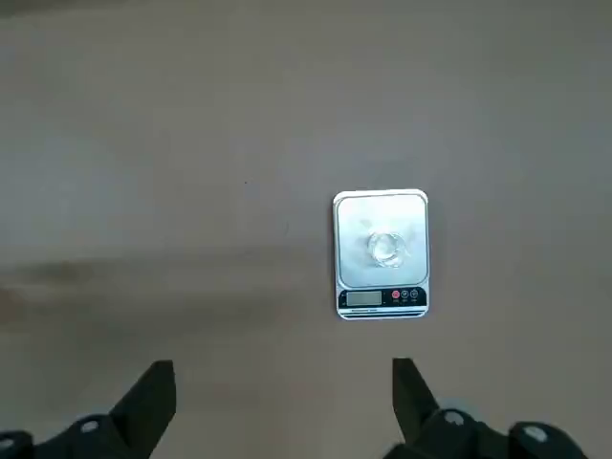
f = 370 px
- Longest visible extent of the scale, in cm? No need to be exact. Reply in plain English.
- Estimated 20 centimeters.
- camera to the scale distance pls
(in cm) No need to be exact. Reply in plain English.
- The depth is 58 centimeters.
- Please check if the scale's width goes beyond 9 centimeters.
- Yes
